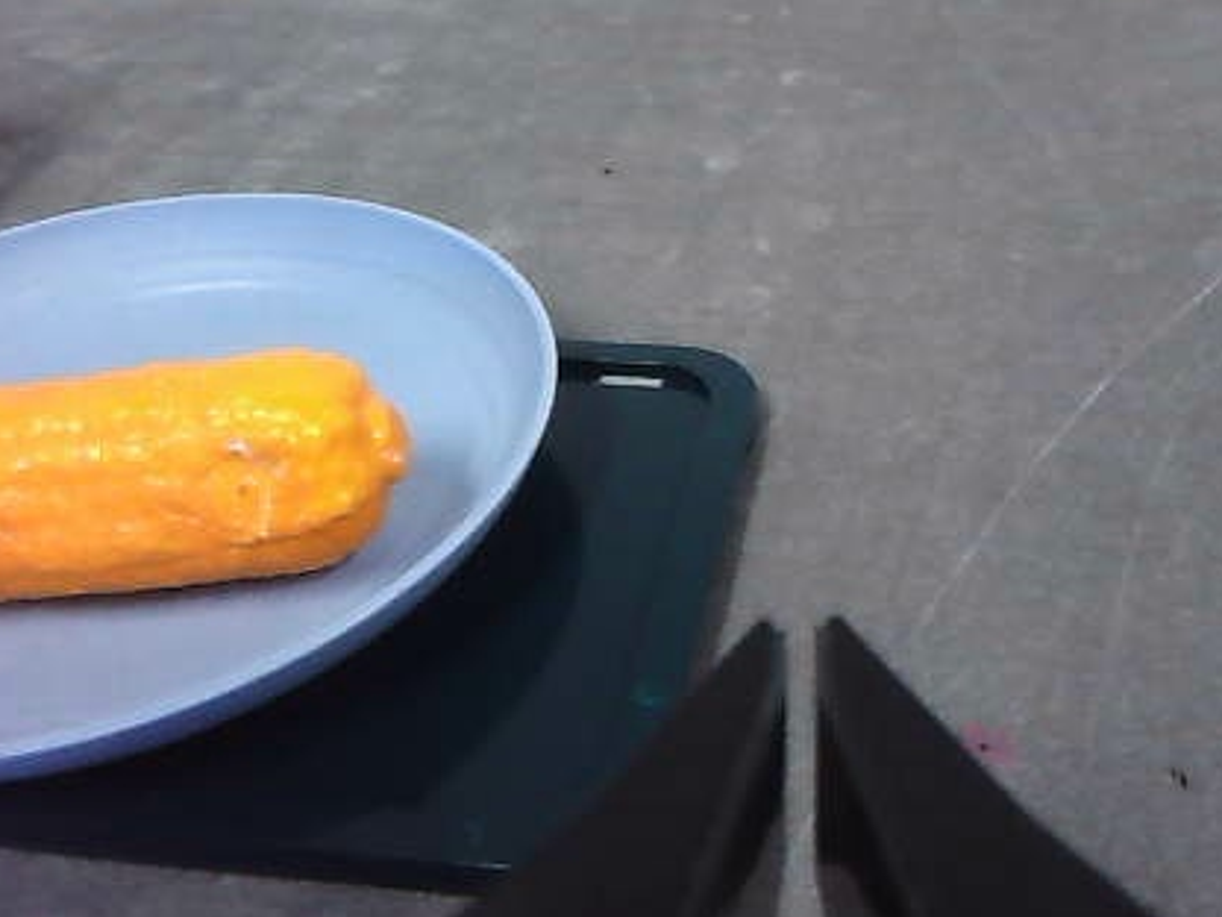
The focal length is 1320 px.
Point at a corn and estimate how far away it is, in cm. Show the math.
Position in the image: (251, 462)
Endpoints: (104, 374), (127, 588)
Size in pixels = √((127 − 104)² + (588 − 374)²) = 215 px
Physical size ≈ 4.4 cm
Depth = focal length × physical size ÷ size in pixels = 1320 × 4.4 ÷ 215 = 27.0 cm
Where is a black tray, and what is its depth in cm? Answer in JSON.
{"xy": [421, 768], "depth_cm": 25.1}
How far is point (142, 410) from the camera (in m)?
0.27
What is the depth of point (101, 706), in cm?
26.1
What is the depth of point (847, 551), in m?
0.31
